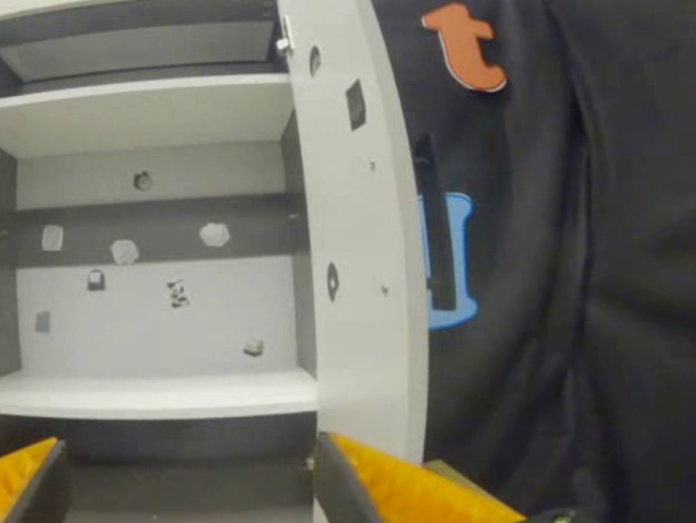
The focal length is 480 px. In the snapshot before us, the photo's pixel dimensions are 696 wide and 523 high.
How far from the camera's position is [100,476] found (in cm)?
65.1

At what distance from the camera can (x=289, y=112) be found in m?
0.675

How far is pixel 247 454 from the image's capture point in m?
0.797

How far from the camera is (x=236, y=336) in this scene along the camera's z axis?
2.693 ft

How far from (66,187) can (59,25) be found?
36.2 cm

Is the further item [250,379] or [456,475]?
[456,475]

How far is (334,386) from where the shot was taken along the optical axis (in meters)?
0.465

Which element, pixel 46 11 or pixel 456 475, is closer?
pixel 46 11

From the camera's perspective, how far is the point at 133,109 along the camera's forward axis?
58.0 centimetres

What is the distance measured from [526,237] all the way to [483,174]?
189 mm

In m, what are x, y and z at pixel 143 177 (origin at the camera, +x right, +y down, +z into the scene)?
(-0.369, -0.178, 0.792)

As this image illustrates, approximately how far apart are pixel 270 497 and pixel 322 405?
27.2 centimetres

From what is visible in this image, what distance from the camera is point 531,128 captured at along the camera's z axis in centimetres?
105.8

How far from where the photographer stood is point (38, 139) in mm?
623

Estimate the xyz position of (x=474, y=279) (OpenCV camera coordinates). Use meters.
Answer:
(0.287, 0.044, 1.032)

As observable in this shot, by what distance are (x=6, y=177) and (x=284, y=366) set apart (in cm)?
64.8

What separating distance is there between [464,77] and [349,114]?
0.794 metres

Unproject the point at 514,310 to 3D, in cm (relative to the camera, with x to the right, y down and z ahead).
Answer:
(39.3, 12.3, 104.5)

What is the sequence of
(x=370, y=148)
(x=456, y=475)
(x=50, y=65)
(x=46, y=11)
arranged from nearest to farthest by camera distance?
(x=370, y=148), (x=46, y=11), (x=50, y=65), (x=456, y=475)

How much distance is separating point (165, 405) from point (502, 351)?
79.8 centimetres

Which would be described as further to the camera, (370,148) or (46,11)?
(46,11)

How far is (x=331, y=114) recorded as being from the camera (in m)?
0.426

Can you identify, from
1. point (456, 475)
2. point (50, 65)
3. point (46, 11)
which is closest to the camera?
point (46, 11)
